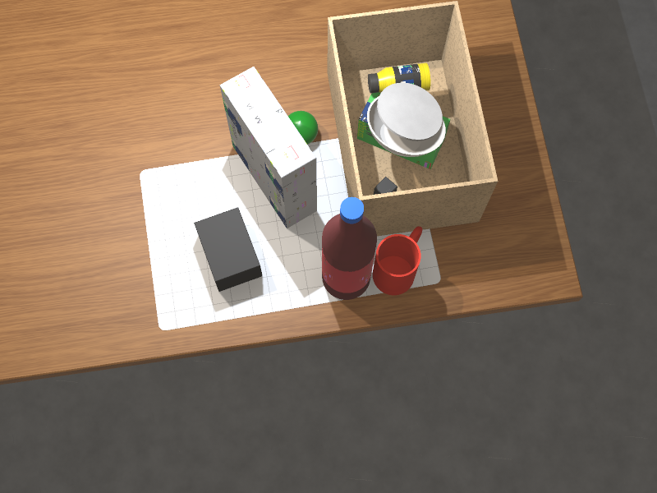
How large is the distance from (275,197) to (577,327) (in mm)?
982

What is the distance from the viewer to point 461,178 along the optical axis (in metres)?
1.522

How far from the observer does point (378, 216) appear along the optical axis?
140.5 centimetres

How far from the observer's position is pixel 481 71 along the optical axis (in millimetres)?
1588

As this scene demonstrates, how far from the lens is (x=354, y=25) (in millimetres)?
1447

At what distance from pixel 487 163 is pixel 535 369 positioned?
0.860 meters

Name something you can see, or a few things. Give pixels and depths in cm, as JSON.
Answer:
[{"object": "bottle", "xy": [348, 251], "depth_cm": 126.4}, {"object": "box", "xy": [228, 249], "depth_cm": 142.4}]

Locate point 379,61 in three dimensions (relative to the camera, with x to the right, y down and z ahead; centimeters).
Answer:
(8.5, -30.8, 156.3)

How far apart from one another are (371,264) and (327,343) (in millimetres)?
788

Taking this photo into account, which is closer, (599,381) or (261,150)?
(261,150)

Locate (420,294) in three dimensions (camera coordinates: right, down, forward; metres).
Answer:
(0.142, 0.075, 1.463)

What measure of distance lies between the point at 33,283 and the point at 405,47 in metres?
0.702

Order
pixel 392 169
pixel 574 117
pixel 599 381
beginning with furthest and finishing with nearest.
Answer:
pixel 574 117
pixel 599 381
pixel 392 169

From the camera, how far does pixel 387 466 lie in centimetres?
202.5

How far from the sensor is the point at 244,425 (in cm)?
205.1

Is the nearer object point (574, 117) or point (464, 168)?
point (464, 168)

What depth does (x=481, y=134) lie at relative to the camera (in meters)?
1.376

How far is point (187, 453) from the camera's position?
203.1 centimetres
